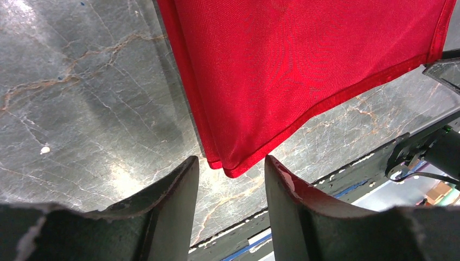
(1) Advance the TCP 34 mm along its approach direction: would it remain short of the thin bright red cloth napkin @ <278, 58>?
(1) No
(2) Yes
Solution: (2)
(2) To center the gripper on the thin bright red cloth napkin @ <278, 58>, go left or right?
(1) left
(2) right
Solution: (2)
